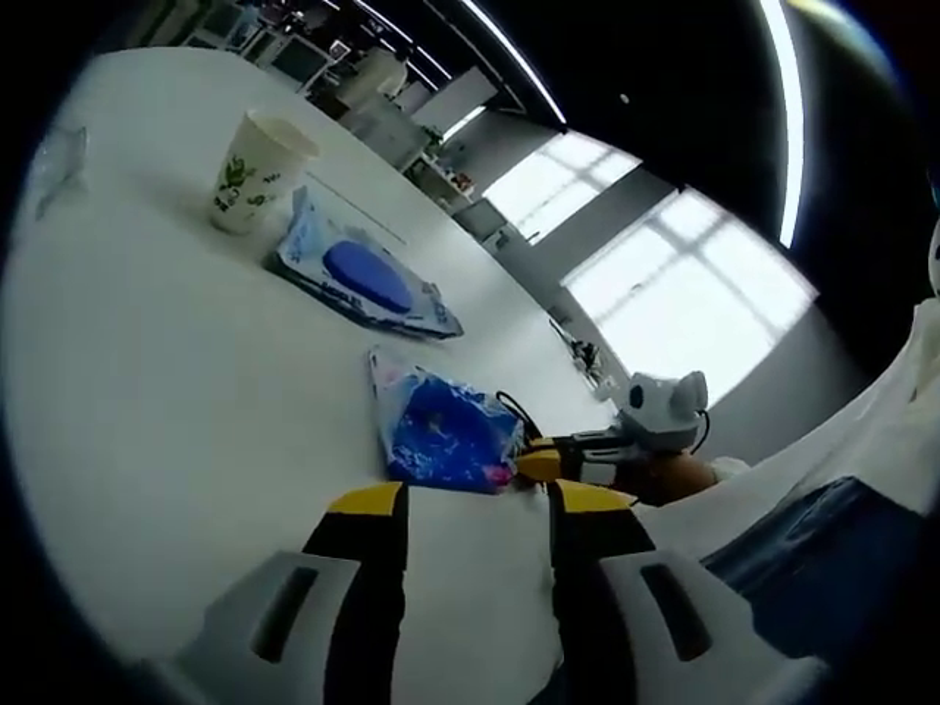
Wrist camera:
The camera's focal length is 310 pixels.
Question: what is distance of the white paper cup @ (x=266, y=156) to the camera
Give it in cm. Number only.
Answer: 13.3

